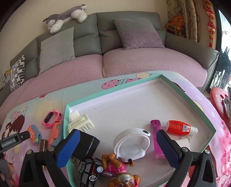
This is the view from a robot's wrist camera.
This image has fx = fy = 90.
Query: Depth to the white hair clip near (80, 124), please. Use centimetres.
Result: 16.1 cm
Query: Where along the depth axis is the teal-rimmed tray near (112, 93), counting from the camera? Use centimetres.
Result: 24.4 cm
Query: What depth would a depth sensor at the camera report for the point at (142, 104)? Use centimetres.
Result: 21.7 cm
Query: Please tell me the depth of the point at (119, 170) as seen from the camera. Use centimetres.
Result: 9.8 cm
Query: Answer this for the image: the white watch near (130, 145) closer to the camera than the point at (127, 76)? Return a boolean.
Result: true
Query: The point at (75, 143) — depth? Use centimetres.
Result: 8.6 cm
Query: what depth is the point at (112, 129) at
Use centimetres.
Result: 17.9 cm
